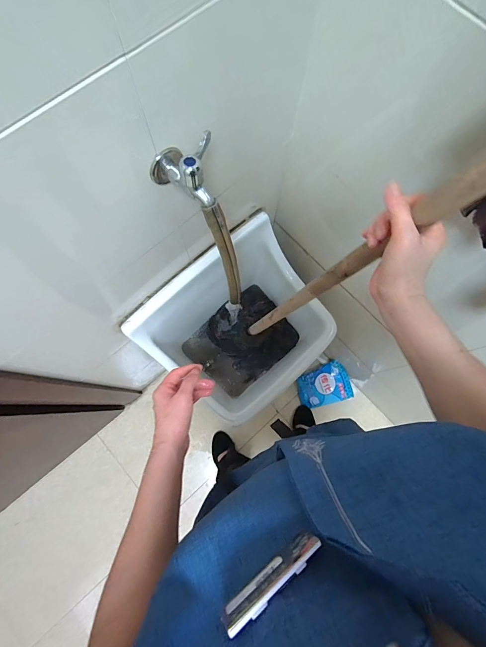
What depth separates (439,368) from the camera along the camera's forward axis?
32.8 centimetres

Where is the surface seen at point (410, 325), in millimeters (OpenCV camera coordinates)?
(171, 2, 333)

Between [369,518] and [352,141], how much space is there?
56.0 cm

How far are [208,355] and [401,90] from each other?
0.73 m

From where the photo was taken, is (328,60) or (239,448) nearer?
(328,60)

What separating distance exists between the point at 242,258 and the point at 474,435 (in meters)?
0.81

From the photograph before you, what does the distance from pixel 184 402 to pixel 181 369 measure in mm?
70

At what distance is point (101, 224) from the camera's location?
46.06 inches

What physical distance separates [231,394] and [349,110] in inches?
29.08

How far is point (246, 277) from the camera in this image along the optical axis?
1043 millimetres

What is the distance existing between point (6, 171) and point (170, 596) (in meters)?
1.12

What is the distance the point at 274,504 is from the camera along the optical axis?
0.24m

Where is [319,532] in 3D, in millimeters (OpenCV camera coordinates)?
(48, 130, 203)

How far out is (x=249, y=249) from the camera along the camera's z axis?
2.973ft

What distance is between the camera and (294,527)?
0.725ft

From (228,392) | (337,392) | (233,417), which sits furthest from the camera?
(337,392)

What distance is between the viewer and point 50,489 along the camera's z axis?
3.966 feet

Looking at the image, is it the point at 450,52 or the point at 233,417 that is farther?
the point at 233,417

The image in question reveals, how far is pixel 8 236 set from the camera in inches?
37.44

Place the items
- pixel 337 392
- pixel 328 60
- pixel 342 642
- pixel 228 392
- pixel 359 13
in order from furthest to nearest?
pixel 337 392, pixel 228 392, pixel 328 60, pixel 359 13, pixel 342 642

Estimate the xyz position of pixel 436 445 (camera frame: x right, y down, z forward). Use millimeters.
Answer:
(135, 85, 227)

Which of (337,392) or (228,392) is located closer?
(228,392)

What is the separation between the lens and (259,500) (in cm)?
25.0
